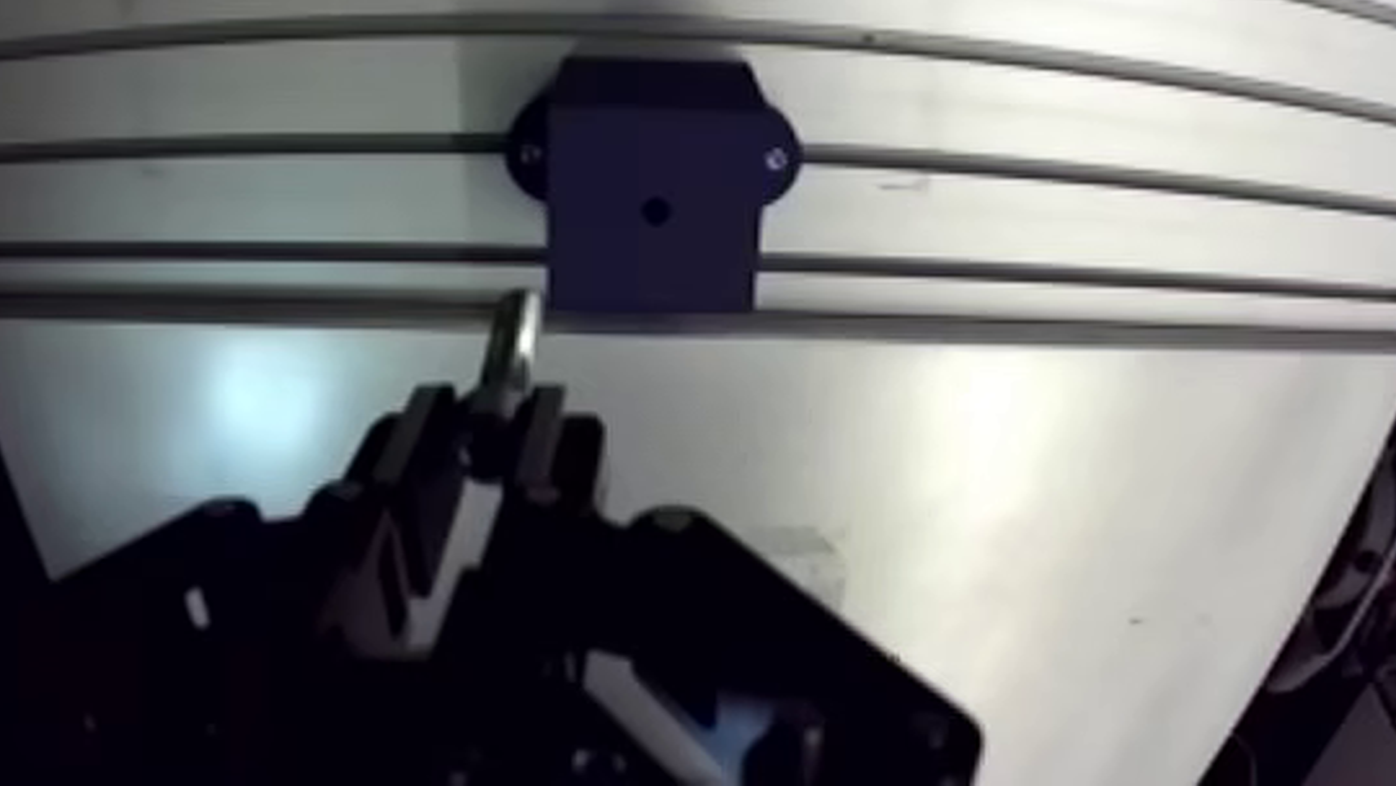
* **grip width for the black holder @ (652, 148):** 10.9 cm
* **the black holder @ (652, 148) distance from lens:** 32.8 cm
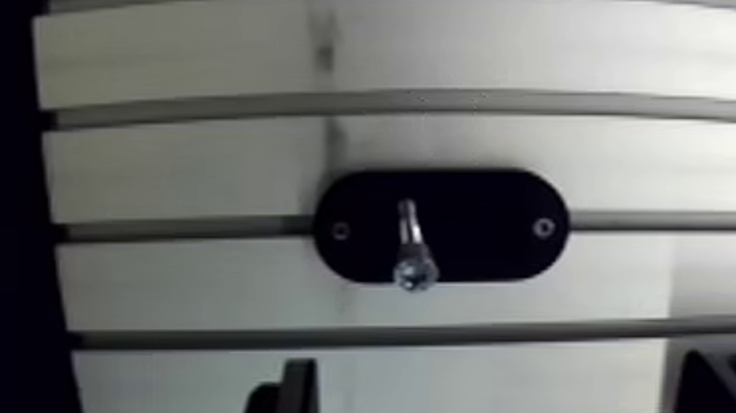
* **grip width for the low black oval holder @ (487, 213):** 4.6 cm
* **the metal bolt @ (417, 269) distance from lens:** 26.2 cm
